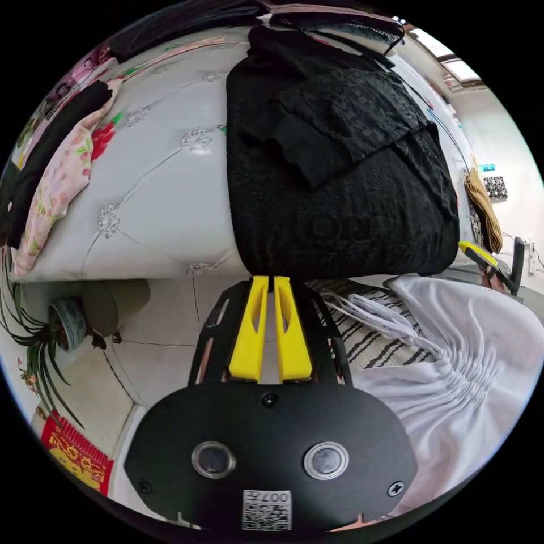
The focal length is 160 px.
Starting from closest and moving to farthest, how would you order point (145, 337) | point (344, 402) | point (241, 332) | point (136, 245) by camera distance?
point (344, 402), point (241, 332), point (136, 245), point (145, 337)

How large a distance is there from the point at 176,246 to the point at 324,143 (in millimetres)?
169

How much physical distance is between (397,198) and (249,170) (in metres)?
0.18

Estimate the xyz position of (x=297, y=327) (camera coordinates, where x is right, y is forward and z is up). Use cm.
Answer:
(1.3, 7.9, -2.7)

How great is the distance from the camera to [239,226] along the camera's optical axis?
0.411ft

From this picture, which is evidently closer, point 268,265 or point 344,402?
point 344,402

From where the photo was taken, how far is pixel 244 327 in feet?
0.26

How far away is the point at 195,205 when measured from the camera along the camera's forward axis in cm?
11.4

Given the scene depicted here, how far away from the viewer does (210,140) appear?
0.351ft

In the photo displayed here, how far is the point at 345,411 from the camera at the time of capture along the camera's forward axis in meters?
0.04

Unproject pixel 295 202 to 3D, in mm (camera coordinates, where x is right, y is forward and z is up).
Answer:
(19, 128, 63)

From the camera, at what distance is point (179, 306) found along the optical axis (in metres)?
0.82

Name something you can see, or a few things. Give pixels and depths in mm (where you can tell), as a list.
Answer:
- white tufted bed (164, 187): 104 mm
- pink floral cloth (56, 187)
- black long sleeve (340, 187): 134 mm

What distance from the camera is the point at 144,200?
102 mm

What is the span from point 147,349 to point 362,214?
1.26 meters

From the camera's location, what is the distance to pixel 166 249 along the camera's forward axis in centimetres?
12.0

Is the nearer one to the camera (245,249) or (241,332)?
(241,332)

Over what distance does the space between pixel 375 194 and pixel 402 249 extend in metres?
0.08
